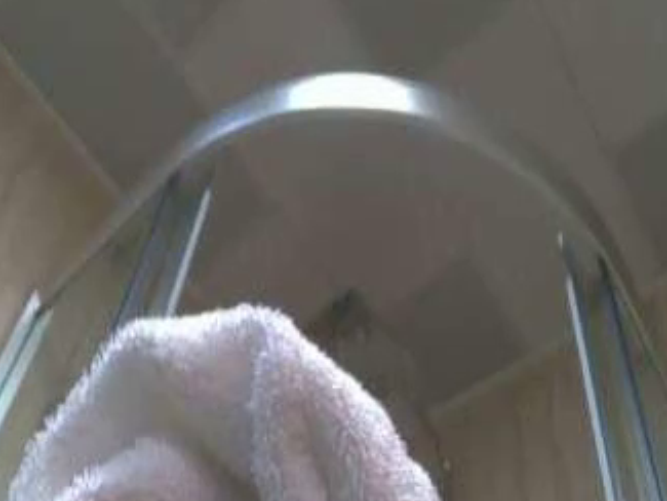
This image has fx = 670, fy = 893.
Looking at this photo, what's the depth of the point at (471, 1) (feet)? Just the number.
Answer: 4.1
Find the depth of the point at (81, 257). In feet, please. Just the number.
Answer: 3.7
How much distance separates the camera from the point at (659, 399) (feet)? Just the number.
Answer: 3.5
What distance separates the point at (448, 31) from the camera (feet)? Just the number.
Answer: 4.2
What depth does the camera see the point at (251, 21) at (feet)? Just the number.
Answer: 4.3
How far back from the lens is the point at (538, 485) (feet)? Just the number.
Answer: 4.5
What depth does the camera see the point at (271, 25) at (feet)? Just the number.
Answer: 4.3
